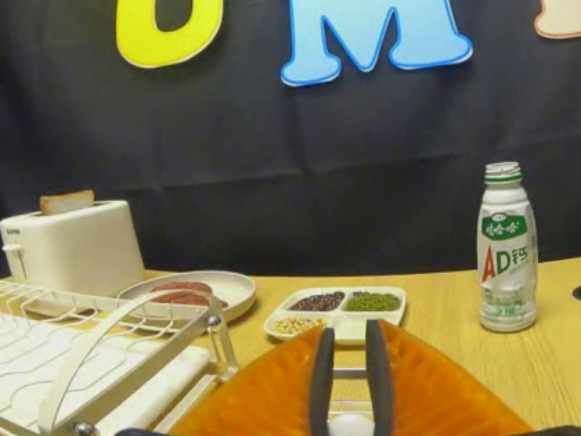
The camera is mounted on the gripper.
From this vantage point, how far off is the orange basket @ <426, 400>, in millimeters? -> ~95 millimeters
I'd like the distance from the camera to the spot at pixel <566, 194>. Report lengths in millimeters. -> ~649 millimeters
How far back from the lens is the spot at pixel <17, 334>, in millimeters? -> ~451 millimeters
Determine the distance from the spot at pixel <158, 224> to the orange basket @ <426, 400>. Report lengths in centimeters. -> ~85.6 centimeters
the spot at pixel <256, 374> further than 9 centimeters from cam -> yes
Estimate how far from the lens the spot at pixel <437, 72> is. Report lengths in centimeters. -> ~69.0 centimeters
